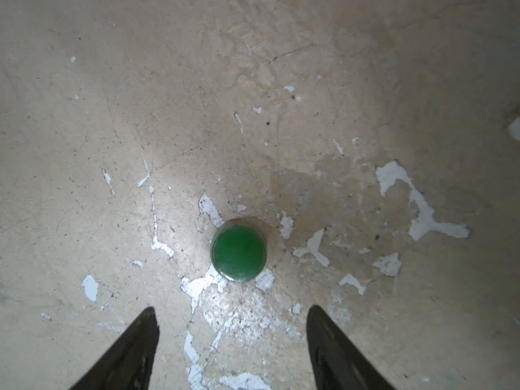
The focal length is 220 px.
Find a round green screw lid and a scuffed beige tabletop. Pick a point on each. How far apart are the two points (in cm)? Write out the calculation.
Round green screw lid: pixel (239, 249), depth ≈ 12.4 cm
Scuffed beige tabletop: pixel (55, 135), depth ≈ 13.9 cm
Gap across the image ≈ 13.3 cm
Depth gap = 13.9 − 12.4 = 1.5 cm
Total distance = √(gap across the image² + depth gap²) = √(13.3² + 1.5²) = 13.4 cm
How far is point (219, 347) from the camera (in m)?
0.147
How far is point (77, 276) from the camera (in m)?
0.150
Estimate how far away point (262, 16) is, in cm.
11.9
